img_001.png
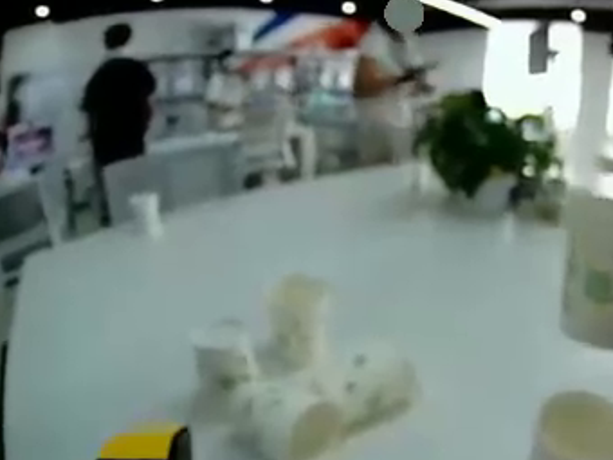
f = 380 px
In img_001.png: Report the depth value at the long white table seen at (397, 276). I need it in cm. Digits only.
60.1
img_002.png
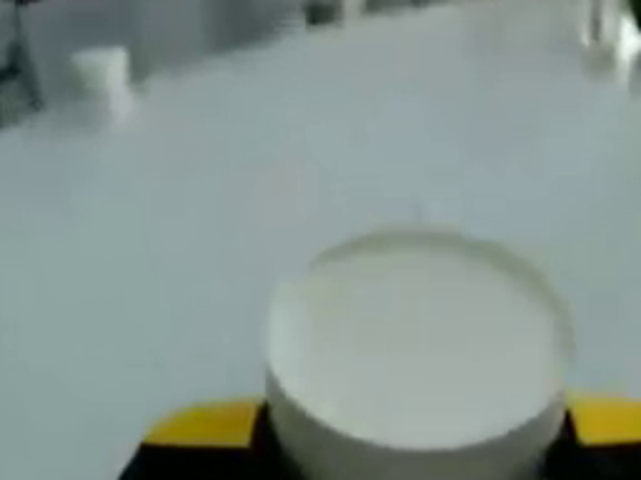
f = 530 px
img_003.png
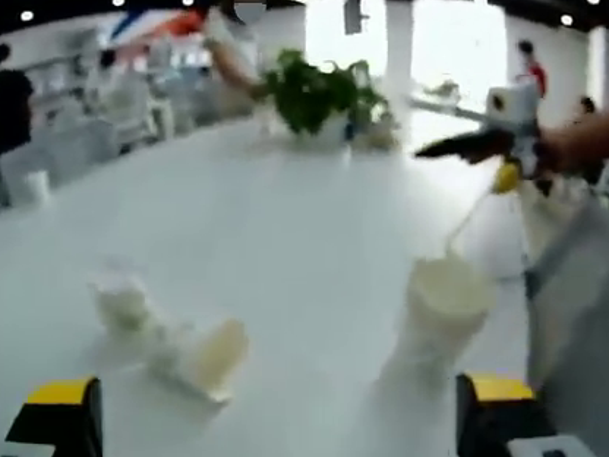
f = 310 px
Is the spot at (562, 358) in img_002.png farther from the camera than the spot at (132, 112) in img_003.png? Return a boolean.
False
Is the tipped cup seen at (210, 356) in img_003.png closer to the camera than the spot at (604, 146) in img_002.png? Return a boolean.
True
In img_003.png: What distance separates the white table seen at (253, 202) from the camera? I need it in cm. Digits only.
58.7
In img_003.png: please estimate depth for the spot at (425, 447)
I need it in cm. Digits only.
19.7
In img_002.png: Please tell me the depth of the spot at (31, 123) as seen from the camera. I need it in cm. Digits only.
69.2
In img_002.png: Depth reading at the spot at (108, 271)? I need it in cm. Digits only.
38.7
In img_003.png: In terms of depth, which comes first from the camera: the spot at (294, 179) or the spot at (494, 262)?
spot at (494, 262)
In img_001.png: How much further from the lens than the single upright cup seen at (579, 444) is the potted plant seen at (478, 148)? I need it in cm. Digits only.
62.0
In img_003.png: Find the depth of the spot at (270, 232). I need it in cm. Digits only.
49.3
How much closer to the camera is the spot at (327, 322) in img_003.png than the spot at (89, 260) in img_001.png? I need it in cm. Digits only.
44.3
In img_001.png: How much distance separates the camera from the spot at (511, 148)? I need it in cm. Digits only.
77.3
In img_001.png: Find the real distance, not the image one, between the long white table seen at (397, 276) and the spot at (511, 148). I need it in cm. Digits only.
44.5
